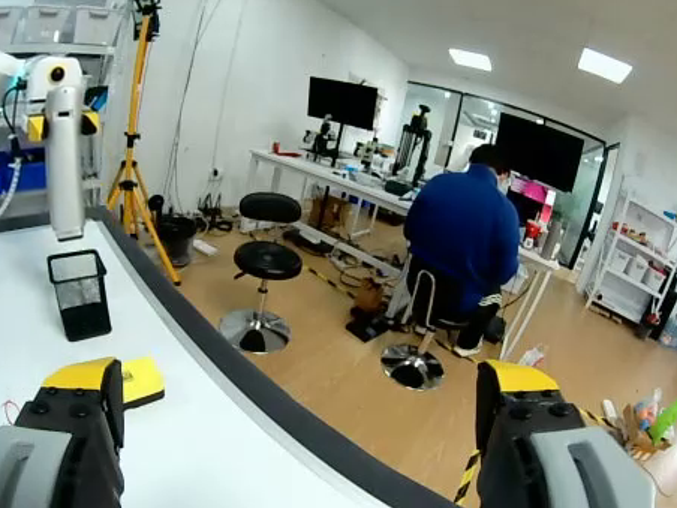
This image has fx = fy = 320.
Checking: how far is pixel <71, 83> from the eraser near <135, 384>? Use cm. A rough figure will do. 40 cm
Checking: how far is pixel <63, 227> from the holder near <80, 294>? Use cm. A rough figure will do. 9 cm
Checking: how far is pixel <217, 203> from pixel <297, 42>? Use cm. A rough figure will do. 203 cm
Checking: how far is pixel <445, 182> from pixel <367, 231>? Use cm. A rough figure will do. 240 cm
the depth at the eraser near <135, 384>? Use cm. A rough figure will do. 27 cm
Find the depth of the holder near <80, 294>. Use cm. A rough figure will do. 29 cm
